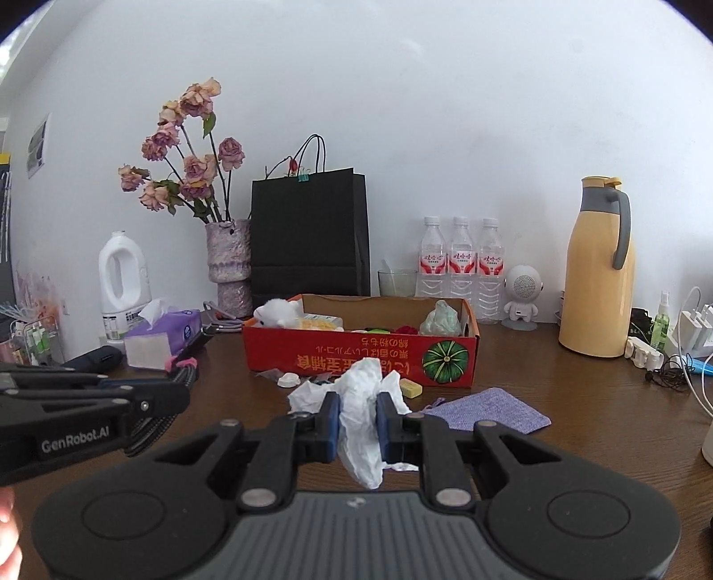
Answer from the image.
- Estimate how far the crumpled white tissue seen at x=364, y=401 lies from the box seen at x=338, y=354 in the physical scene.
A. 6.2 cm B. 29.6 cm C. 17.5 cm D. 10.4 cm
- B. 29.6 cm
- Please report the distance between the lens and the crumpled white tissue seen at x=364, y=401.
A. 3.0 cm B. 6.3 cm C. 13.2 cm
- C. 13.2 cm
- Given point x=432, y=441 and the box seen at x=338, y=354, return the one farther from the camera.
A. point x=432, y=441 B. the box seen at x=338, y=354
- B. the box seen at x=338, y=354
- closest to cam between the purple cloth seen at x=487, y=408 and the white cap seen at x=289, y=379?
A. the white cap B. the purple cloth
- B. the purple cloth
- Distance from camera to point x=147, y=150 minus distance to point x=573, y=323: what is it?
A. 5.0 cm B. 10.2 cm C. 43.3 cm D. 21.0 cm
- B. 10.2 cm
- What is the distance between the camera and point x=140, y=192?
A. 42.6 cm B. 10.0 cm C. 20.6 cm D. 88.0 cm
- D. 88.0 cm
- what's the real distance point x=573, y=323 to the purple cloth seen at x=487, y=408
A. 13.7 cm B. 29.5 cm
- B. 29.5 cm
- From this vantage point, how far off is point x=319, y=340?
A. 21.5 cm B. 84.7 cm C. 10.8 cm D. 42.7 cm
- D. 42.7 cm
